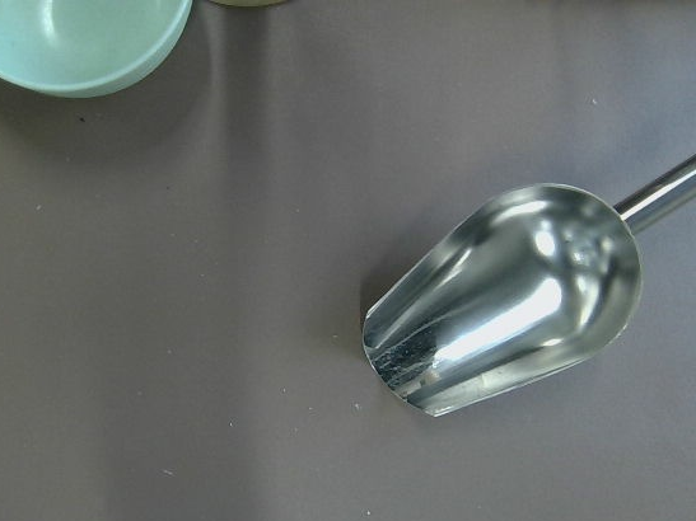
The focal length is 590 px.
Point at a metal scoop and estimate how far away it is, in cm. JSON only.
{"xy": [533, 285], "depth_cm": 31.7}
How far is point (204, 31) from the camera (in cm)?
34.8
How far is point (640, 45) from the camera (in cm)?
34.3
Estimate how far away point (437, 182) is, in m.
0.346
